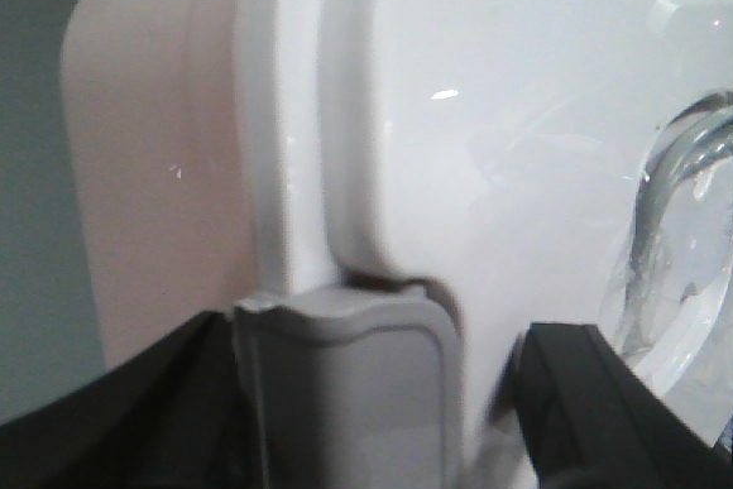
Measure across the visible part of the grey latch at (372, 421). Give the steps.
Real size ~ 3.2 cm
Edges: (257, 423), (462, 420)
Apparent size = sqrt((462 - 257)**2 + (423 - 420)**2) = 205 px
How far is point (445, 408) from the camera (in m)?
0.096
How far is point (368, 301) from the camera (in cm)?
8.5
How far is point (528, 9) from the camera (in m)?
0.103
